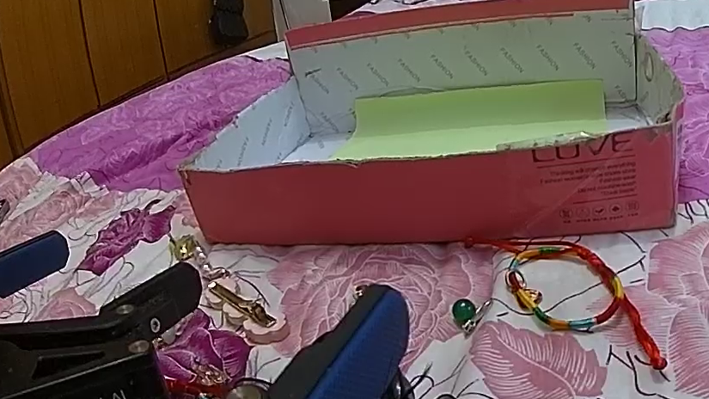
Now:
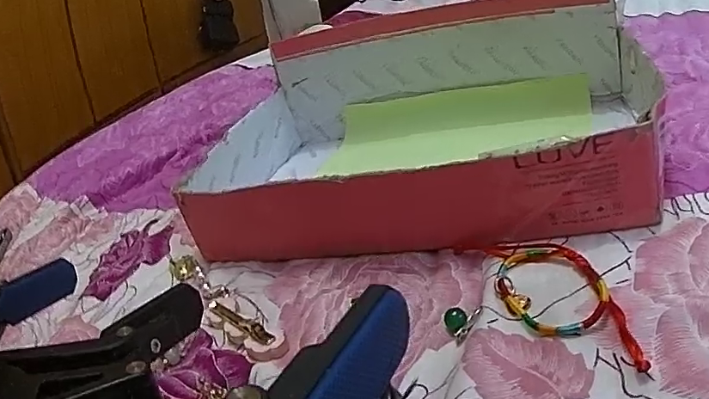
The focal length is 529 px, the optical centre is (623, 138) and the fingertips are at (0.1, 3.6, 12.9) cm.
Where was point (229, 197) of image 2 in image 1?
[237, 176]
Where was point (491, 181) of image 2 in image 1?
[505, 175]
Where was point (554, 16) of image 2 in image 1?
[572, 20]
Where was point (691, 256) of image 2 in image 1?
[704, 259]
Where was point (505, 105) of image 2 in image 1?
[519, 106]
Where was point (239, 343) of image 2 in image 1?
[238, 324]
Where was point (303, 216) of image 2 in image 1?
[312, 199]
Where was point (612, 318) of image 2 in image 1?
[626, 315]
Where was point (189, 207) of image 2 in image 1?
[194, 185]
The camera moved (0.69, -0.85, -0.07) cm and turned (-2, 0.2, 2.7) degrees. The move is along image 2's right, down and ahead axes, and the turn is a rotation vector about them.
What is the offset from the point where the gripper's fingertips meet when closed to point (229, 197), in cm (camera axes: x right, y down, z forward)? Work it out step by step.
In image 1: (237, 176)
Lens distortion: too large to triangulate
Depth by eye: about 21.6 cm
Right of the camera: about -20.3 cm
Down from the camera: about 3.0 cm
Offset = (right, down, depth) - fingertips = (-20.3, 3.0, 21.6) - (0.1, 3.6, 12.9) = (-20.4, -0.6, 8.7) cm
Between the fingers? no
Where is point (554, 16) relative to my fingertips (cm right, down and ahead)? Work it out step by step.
In image 1: (572, 20)
Lens distortion: small
Corrected for the turn = (572, 20) rotated by (2, -0.2, -2.7) degrees = (564, 3)
Shift in y = 3 - 16 = -13 px
Pixels from centre = 3 - 138 = -135 px
Depth = (focal length * move down - pixels from centre * move ahead) / shift = (529 * (-0.85) - (-135) * (-0.07)) / (-13) = (-449.65 - 9.45) / (-13) = -459.1 / (-13) = 35.3 cm
Right of the camera: about -4.7 cm
Down from the camera: about -8.3 cm
Offset = (right, down, depth) - fingertips = (-4.7, -8.3, 35.3) - (0.1, 3.6, 12.9) = (-4.8, -11.9, 22.4) cm
Between the fingers? no
